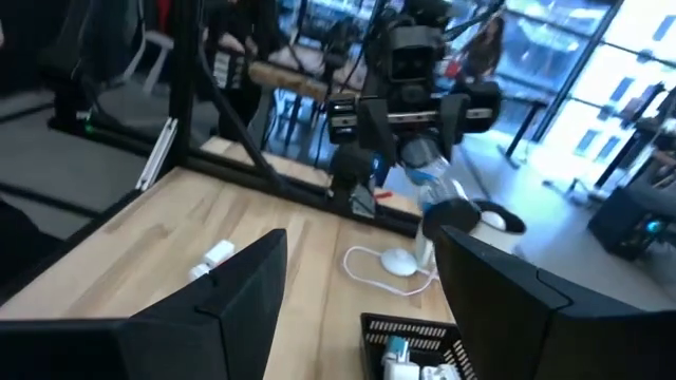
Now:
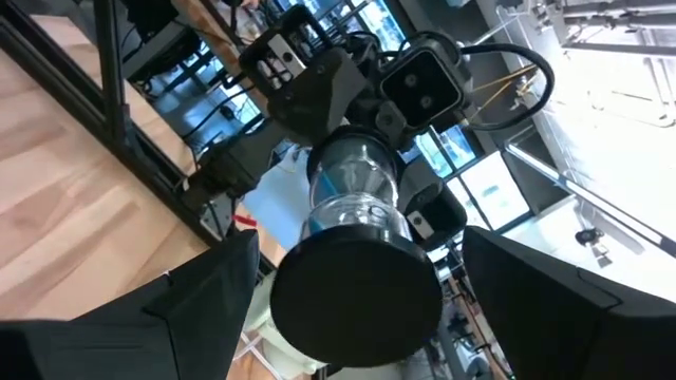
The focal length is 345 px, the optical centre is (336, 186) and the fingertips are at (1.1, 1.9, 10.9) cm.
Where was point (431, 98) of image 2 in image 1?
[419, 60]
